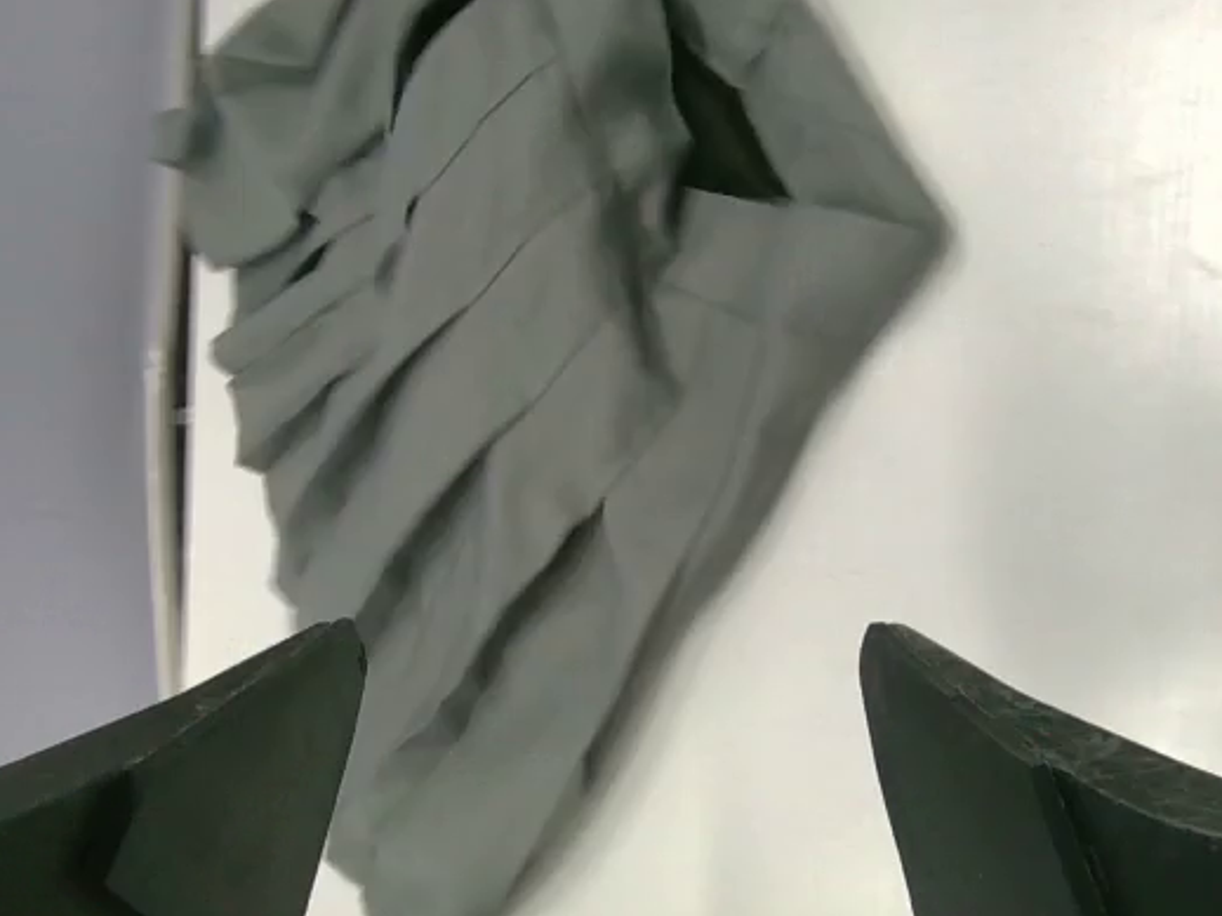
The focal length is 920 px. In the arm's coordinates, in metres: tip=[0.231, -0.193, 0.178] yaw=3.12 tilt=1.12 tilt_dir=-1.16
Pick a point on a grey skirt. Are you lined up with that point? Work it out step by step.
Grey skirt: pixel (521, 359)
Going straight down, the gripper lands at: (987, 619)
Offset right in the image ≈ -0.174 m
Offset up in the image ≈ 0.104 m
Image right, in the arm's axes = (cos(yaw), sin(yaw)) = (cos(3.12), sin(3.12)) = (-1.000, 0.022)
Image up, in the arm's axes = (-sin(yaw), cos(yaw)) = (-0.022, -1.000)
Move = offset right × image right + offset up × image up = -0.174 × (-1.000, 0.022) + 0.104 × (-0.022, -1.000) = (0.172, -0.108) m
New position = tip + move = (0.231, -0.193) + (0.172, -0.108) = (0.403, -0.301) m
Distance to move = √(0.172² + (-0.108)²) = 0.203 m
Lined up (within 0.02 m)? 0.203 ≥ 0.02, so no
